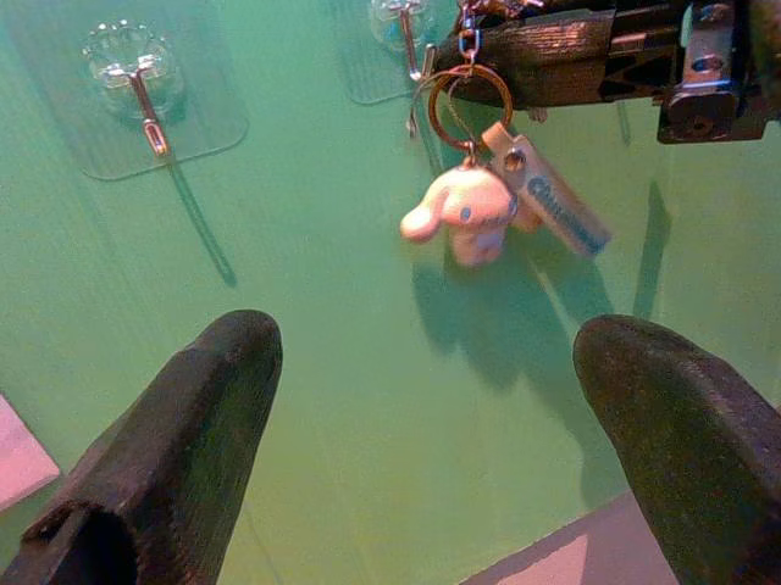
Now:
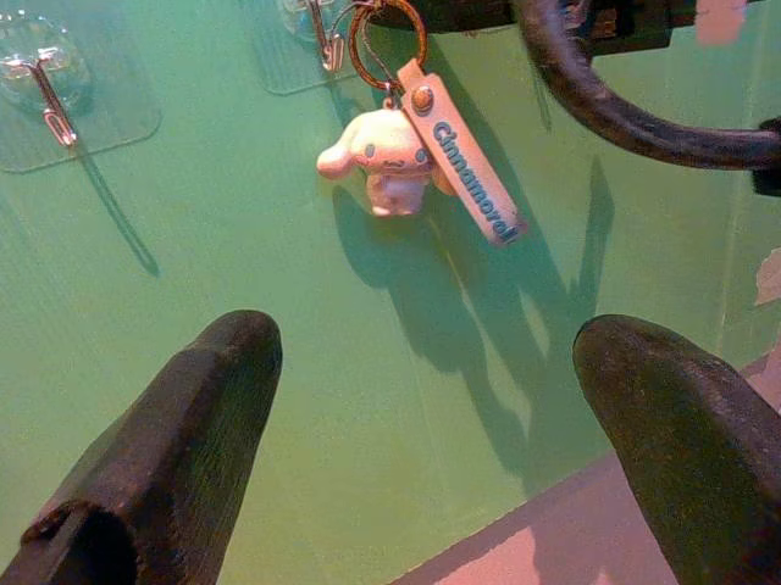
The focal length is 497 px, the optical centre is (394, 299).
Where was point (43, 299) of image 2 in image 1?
[125, 305]
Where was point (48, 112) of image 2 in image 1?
[148, 122]
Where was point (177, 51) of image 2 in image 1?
[268, 60]
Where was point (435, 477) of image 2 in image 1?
[487, 492]
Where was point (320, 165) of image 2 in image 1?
moved
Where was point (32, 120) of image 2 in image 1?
[127, 128]
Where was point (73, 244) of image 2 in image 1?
[157, 251]
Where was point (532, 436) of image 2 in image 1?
[586, 455]
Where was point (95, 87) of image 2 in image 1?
[189, 95]
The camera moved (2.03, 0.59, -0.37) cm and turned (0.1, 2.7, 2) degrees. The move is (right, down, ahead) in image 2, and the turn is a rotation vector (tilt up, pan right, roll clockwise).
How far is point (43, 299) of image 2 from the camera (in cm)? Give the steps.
Match in image 1: (125, 305)
Lens distortion: small
With the camera's turn undone = (125, 305) rotated by (-0.1, -2.7, -2) degrees = (94, 316)
Parallax in x = 94 - 43 = 51 px
Pixels from centre = 94 - 394 = -300 px
Depth = (focal length · move right - pixels from centre · move ahead) / parallax = (497 · 2.03 - (-300) · (-0.37)) / 51 = (1008.91 - 111) / 51 = 897.91 / 51 = 17.6 cm
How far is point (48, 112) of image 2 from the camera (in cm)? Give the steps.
Match in image 1: (148, 122)
Lens distortion: small
With the camera's turn undone = (148, 122) rotated by (-0.1, -2.7, -2) degrees = (112, 128)
Parallax in x = 112 - 48 = 64 px
Pixels from centre = 112 - 394 = -282 px
Depth = (focal length · move right - pixels from centre · move ahead) / parallax = (497 · 2.03 - (-282) · (-0.37)) / 64 = (1008.91 - 104.34) / 64 = 904.57 / 64 = 14.1 cm
